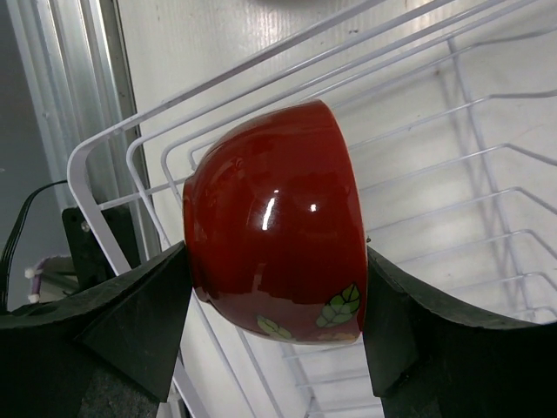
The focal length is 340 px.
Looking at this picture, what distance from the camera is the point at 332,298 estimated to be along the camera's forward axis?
0.382 ft

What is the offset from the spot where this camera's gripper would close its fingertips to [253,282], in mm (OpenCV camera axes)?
(-6, 8, -29)

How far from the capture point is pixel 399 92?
9.33 inches

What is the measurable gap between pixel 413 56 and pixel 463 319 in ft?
0.69

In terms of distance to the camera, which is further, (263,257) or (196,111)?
(196,111)

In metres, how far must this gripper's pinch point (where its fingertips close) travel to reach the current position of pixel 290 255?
0.04

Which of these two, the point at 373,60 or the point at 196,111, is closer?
the point at 373,60

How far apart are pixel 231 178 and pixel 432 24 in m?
0.19

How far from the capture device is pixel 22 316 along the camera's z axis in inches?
2.83

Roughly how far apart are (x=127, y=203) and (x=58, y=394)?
0.27 meters

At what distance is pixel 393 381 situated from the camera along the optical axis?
93 millimetres

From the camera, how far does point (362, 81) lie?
0.24m

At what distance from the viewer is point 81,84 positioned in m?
0.29

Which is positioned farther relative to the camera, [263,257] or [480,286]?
[480,286]

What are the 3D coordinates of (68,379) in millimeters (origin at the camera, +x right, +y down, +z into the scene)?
(-42, 33, 66)

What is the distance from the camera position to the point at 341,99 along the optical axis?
24.7 centimetres

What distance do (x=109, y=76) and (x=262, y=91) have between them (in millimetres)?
133

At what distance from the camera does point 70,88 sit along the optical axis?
292 mm

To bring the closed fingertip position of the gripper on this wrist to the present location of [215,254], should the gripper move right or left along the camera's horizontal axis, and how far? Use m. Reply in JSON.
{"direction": "left", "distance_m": 0.020}

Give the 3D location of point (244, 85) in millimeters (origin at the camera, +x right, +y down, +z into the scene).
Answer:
(-31, -92, 260)

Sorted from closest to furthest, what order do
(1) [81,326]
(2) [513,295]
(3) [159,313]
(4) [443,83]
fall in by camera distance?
1. (1) [81,326]
2. (3) [159,313]
3. (4) [443,83]
4. (2) [513,295]

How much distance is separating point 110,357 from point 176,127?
23.0 cm

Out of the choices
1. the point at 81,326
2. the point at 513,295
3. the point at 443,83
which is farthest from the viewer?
the point at 513,295

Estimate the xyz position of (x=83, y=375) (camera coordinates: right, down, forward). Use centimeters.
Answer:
(-4.1, 3.5, 7.0)

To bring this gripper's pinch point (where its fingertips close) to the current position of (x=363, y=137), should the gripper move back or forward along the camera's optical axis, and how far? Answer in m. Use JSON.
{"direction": "forward", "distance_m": 0.101}

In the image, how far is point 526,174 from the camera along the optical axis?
0.764 ft

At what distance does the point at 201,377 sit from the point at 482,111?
347 mm
